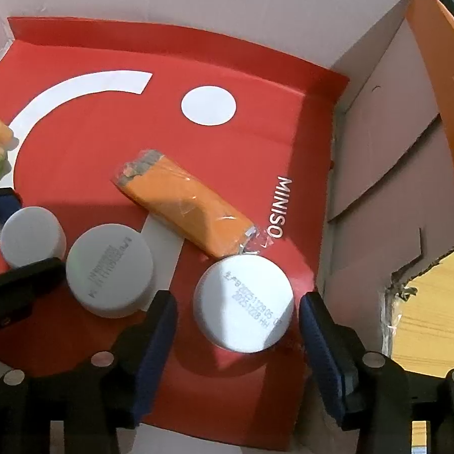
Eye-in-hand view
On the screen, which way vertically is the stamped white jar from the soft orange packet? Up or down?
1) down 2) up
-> 1)
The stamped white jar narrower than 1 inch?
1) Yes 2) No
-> 2)
